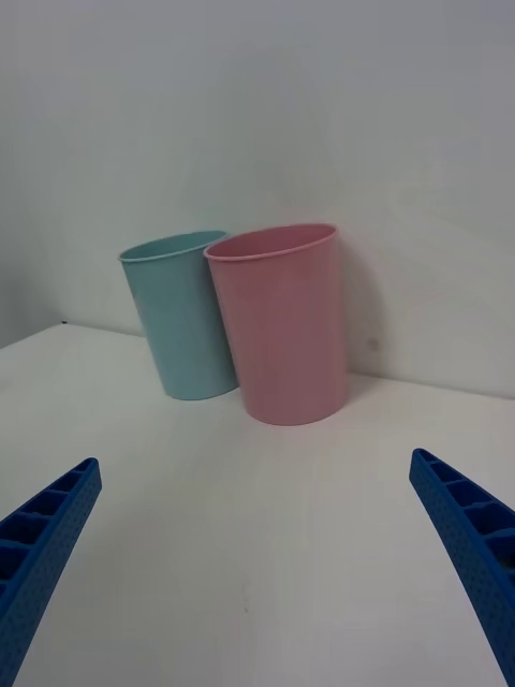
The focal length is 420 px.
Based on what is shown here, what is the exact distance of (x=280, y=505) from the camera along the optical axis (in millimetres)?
420

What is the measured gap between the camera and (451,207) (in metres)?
0.457

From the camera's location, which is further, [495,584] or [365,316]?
[365,316]

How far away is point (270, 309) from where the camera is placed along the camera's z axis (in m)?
0.464

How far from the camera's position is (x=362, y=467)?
17.42 inches

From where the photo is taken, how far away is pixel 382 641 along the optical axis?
287 millimetres

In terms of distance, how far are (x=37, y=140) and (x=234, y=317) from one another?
663 mm

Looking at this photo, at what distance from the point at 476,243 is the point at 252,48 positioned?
35.5 cm

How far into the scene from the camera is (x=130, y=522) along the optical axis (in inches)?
17.02

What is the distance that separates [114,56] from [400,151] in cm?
47.6

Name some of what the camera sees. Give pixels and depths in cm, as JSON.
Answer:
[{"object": "pink bin", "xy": [284, 327], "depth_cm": 47.3}]

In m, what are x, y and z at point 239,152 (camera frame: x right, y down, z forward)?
(-0.019, -0.270, 0.585)

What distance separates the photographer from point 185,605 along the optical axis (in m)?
0.339

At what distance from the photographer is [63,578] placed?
38.4cm

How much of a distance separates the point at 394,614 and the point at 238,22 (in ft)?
2.078

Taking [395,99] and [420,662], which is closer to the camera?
[420,662]

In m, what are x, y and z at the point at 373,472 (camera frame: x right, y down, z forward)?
(0.124, 0.130, 0.432)

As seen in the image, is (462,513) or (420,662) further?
(420,662)
